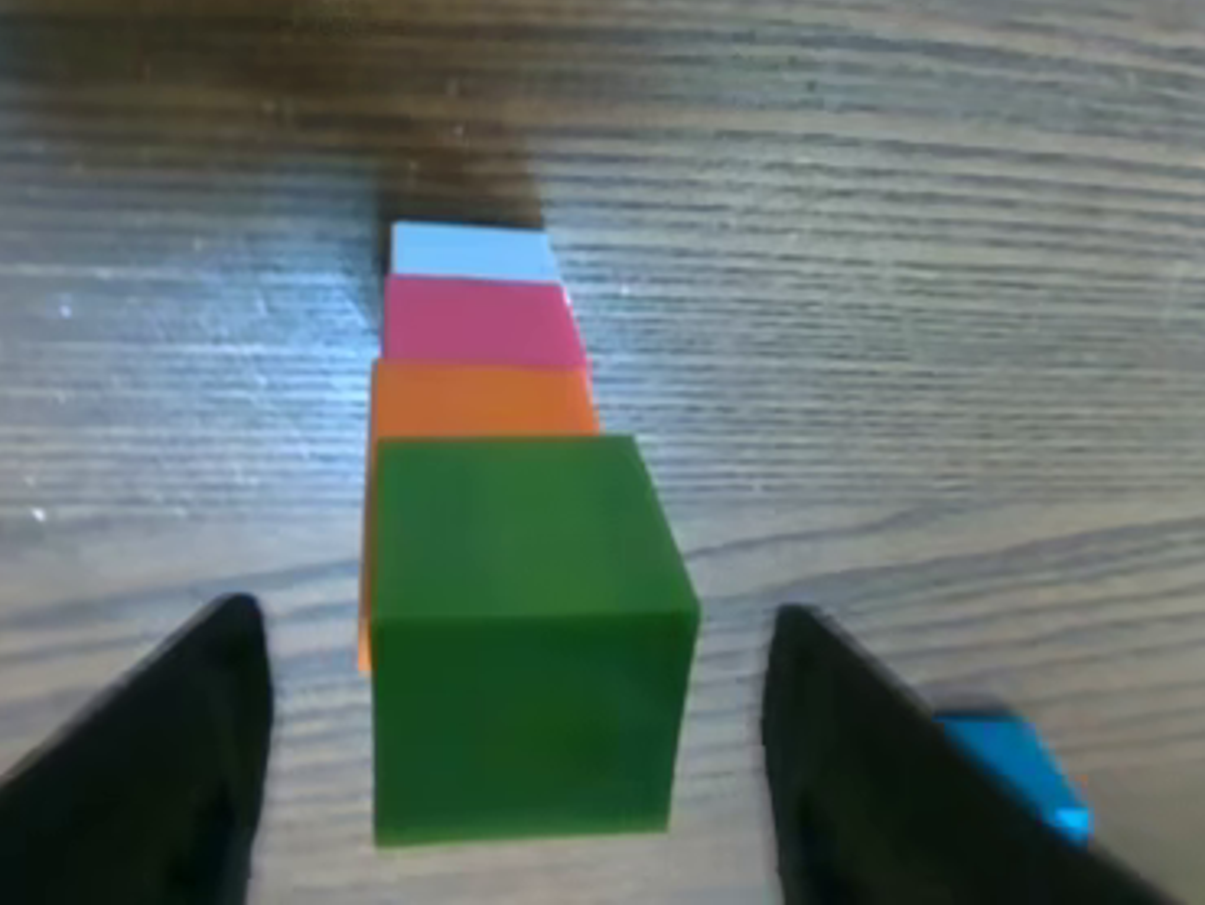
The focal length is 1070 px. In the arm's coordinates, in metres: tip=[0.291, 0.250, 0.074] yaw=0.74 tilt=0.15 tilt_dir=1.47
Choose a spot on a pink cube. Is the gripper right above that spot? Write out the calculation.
Pink cube: pixel (480, 320)
Spot straight below the gripper: (513, 656)
Gap right in the image ≈ 0.000 m
Gap up in the image ≈ 0.013 m
Image right, in the arm's axes = (cos(yaw), sin(yaw)) = (cos(0.74), sin(0.74)) = (0.738, 0.674)
Image up, in the arm's axes = (-sin(yaw), cos(yaw)) = (-0.674, 0.738)
Move = gap right × image right + gap up × image up = 0.000 × (0.738, 0.674) + 0.013 × (-0.674, 0.738) = (-0.009, 0.010) m
New position = tip + move = (0.291, 0.250) + (-0.009, 0.010) = (0.282, 0.260) m
Length of the move = √((-0.009)² + 0.010²) = 0.013 m
Lined up (within 0.02 m)? 0.013 < 0.02, so yes
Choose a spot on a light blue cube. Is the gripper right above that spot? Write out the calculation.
Light blue cube: pixel (470, 252)
Spot straight below the gripper: (513, 656)
Gap right in the image ≈ 0.001 m
Gap up in the image ≈ 0.014 m
Image right, in the arm's axes = (cos(yaw), sin(yaw)) = (cos(0.74), sin(0.74)) = (0.738, 0.674)
Image up, in the arm's axes = (-sin(yaw), cos(yaw)) = (-0.674, 0.738)
Move = gap right × image right + gap up × image up = 0.001 × (0.738, 0.674) + 0.014 × (-0.674, 0.738) = (-0.009, 0.011) m
New position = tip + move = (0.291, 0.250) + (-0.009, 0.011) = (0.282, 0.261) m
Length of the move = √((-0.009)² + 0.011²) = 0.014 m
Lined up (within 0.02 m)? 0.014 < 0.02, so yes
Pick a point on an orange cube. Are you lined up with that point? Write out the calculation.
Orange cube: pixel (480, 398)
Spot straight below the gripper: (513, 656)
Gap right in the image ≈ -0.001 m
Gap up in the image ≈ 0.013 m
Image right, in the arm's axes = (cos(yaw), sin(yaw)) = (cos(0.74), sin(0.74)) = (0.738, 0.674)
Image up, in the arm's axes = (-sin(yaw), cos(yaw)) = (-0.674, 0.738)
Move = gap right × image right + gap up × image up = -0.001 × (0.738, 0.674) + 0.013 × (-0.674, 0.738) = (-0.010, 0.009) m
New position = tip + move = (0.291, 0.250) + (-0.010, 0.009) = (0.281, 0.259) m
Length of the move = √((-0.010)² + 0.009²) = 0.013 m
Lined up (within 0.02 m)? 0.013 < 0.02, so yes
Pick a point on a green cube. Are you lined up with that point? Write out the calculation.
Green cube: pixel (522, 639)
Spot straight below the gripper: (513, 656)
Gap right in the image ≈ -0.001 m
Gap up in the image ≈ 0.013 m
Image right, in the arm's axes = (cos(yaw), sin(yaw)) = (cos(0.74), sin(0.74)) = (0.738, 0.674)
Image up, in the arm's axes = (-sin(yaw), cos(yaw)) = (-0.674, 0.738)
Move = gap right × image right + gap up × image up = -0.001 × (0.738, 0.674) + 0.013 × (-0.674, 0.738) = (-0.010, 0.009) m
New position = tip + move = (0.291, 0.250) + (-0.010, 0.009) = (0.281, 0.259) m
Length of the move = √((-0.010)² + 0.009²) = 0.013 m
Lined up (within 0.02 m)? 0.013 < 0.02, so yes
